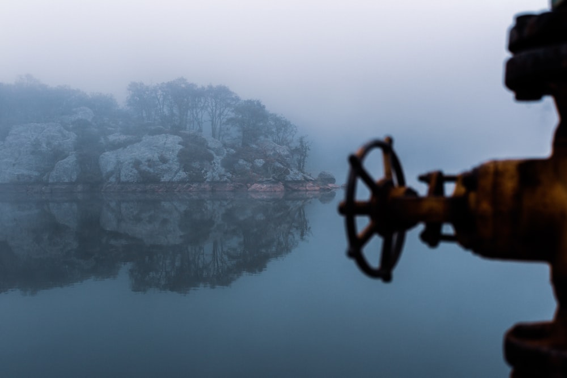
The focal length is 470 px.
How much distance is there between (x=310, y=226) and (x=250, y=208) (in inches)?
654

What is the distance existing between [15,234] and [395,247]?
52.6 metres

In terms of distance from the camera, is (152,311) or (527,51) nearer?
(527,51)

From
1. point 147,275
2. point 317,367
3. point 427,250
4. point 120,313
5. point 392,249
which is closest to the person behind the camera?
point 392,249

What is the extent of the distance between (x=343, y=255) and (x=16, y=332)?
79.2 ft

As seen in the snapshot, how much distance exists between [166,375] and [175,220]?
3808 centimetres

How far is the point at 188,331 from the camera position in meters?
22.2

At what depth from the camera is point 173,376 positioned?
712 inches

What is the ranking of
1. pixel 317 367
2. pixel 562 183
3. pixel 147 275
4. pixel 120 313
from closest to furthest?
pixel 562 183, pixel 317 367, pixel 120 313, pixel 147 275

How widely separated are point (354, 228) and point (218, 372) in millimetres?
16564

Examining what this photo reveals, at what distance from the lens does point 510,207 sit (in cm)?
325

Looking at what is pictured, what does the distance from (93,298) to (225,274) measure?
959cm

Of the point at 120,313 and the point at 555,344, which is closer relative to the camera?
the point at 555,344

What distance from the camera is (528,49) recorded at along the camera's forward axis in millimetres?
3400

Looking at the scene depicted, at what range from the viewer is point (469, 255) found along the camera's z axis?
3766cm

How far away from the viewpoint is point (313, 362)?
18.9m

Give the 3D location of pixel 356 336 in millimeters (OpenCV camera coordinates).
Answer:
(3281, 6638, 21250)

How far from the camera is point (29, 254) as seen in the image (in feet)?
132

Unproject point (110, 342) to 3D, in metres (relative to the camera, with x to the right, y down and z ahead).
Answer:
(-7.65, 6.78, 20.91)

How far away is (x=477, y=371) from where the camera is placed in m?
18.9

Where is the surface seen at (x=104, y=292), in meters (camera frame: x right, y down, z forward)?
(-10.97, 6.34, 28.84)

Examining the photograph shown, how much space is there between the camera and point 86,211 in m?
63.7

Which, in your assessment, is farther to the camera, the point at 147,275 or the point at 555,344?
the point at 147,275
